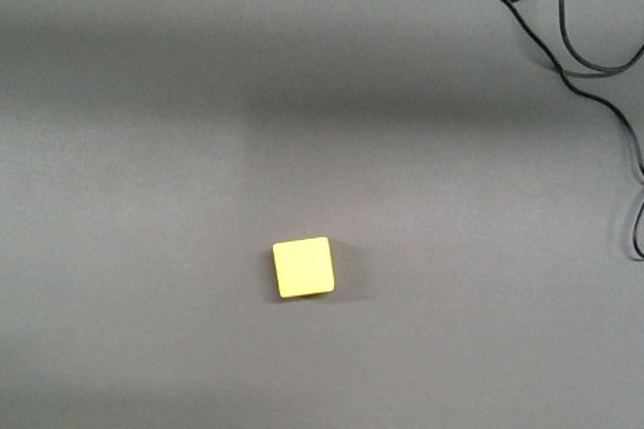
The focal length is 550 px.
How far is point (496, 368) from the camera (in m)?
0.554
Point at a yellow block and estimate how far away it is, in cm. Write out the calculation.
Location: (304, 267)
Endpoints: (275, 271), (332, 263)
Apparent size = √((332 − 275)² + (271 − 263)²) = 58 px
True size ≈ 5.2 cm
Distance = focal length × true size ÷ apparent size = 550 × 5.2 ÷ 58 = 49.3 cm
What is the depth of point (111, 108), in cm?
54.6
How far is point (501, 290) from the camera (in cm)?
54.8
